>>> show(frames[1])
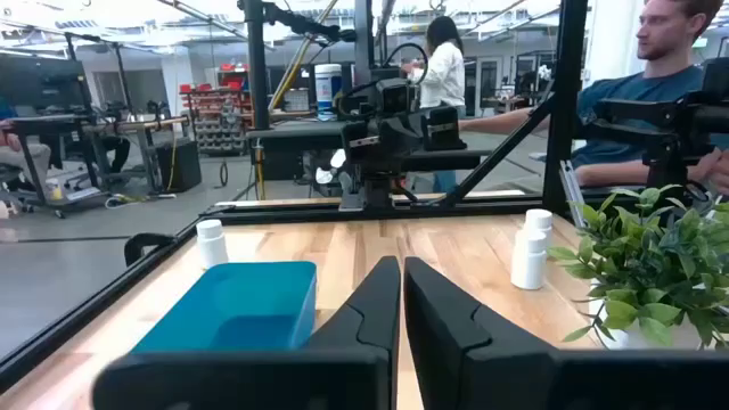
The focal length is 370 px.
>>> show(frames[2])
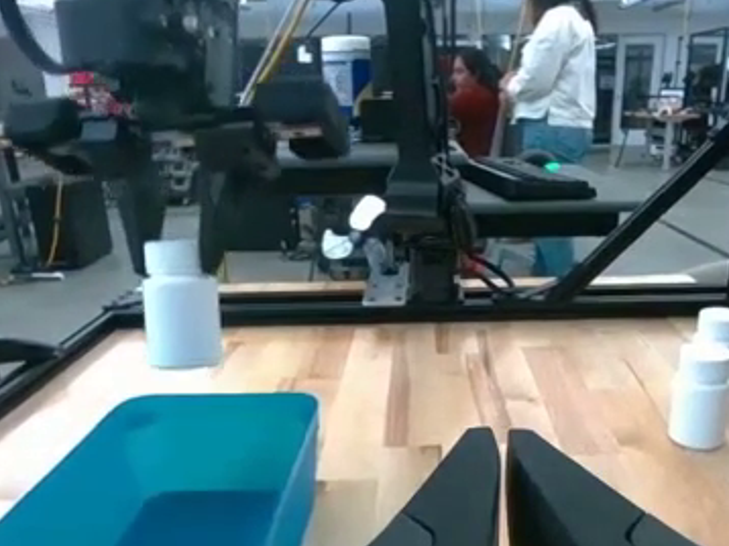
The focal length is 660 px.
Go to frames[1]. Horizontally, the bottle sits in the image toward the right.
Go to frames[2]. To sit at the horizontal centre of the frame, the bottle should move right.
